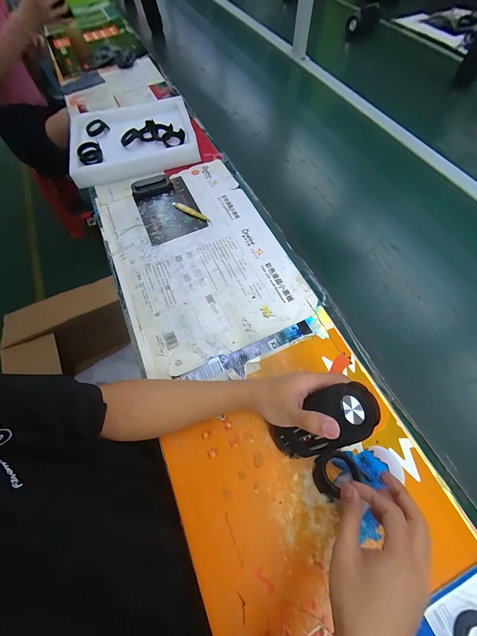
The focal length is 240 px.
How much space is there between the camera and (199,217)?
598 mm

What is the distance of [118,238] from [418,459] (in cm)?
74.4

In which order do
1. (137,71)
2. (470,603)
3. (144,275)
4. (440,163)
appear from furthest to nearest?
(137,71) → (440,163) → (144,275) → (470,603)

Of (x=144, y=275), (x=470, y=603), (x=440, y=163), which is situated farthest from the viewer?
(x=440, y=163)

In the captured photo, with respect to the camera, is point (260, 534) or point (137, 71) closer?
point (260, 534)

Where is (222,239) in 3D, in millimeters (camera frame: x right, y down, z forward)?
(-39, -188, 570)

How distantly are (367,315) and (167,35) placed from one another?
1.72m

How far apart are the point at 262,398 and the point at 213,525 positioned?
20.4 cm

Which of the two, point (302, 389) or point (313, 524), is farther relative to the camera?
point (313, 524)

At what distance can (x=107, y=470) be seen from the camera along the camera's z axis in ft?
1.01

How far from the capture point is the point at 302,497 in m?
0.35

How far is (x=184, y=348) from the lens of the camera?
1.512ft

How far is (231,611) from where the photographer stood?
30.7 cm

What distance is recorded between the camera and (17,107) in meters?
1.09

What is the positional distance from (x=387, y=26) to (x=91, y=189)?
150.8cm

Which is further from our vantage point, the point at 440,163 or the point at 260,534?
the point at 440,163

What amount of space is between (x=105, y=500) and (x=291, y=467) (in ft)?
0.84

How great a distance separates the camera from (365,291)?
1.01 metres

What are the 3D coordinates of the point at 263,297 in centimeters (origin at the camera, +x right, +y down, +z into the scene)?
(5.2, -4.3, 50.0)

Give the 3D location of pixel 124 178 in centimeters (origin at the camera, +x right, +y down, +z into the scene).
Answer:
(-32.4, -39.4, 67.2)

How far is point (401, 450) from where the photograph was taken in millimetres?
374

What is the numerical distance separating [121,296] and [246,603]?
0.54 meters

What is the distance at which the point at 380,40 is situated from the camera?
3.591 feet
